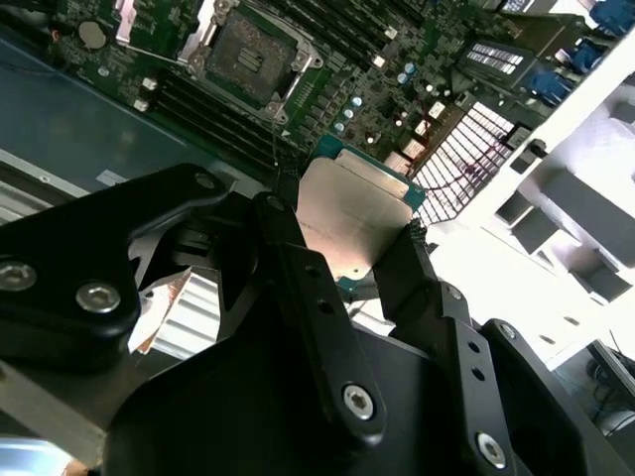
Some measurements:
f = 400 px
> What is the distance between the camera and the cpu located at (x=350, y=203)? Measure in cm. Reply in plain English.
The depth of the cpu located at (x=350, y=203) is 13.9 centimeters.
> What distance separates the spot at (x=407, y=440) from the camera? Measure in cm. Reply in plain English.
The spot at (x=407, y=440) has a depth from the camera of 6.7 centimeters.
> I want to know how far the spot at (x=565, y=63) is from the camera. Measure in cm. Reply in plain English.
From where the picture was taken, the spot at (x=565, y=63) is about 21.9 centimeters away.
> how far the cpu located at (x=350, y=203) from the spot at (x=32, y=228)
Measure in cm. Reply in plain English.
The distance of the cpu located at (x=350, y=203) from the spot at (x=32, y=228) is about 9.5 centimeters.
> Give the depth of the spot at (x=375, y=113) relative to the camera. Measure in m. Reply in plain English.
Along the camera's viewing axis, the spot at (x=375, y=113) is 0.342 meters out.
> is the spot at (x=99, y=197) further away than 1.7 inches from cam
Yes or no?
Yes
